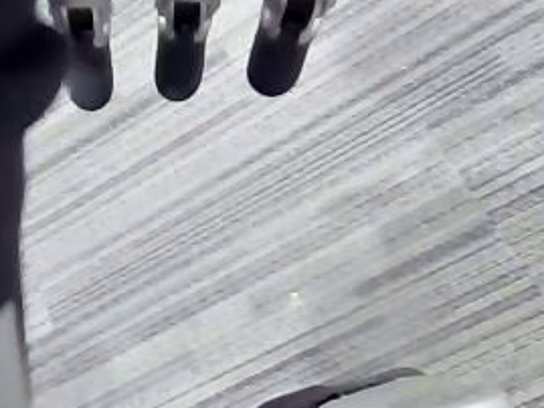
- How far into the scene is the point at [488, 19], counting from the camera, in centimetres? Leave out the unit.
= 65.4
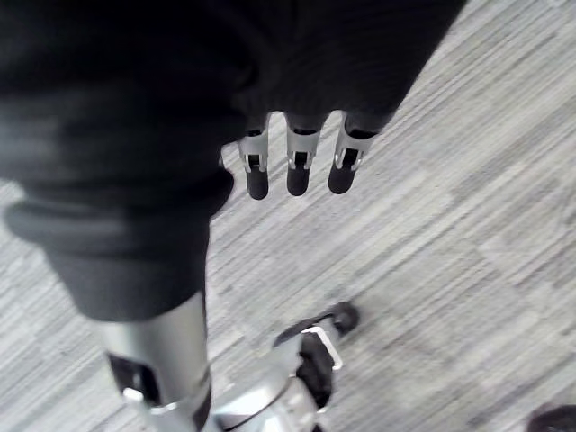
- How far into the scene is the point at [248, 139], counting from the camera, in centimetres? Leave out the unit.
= 13.0
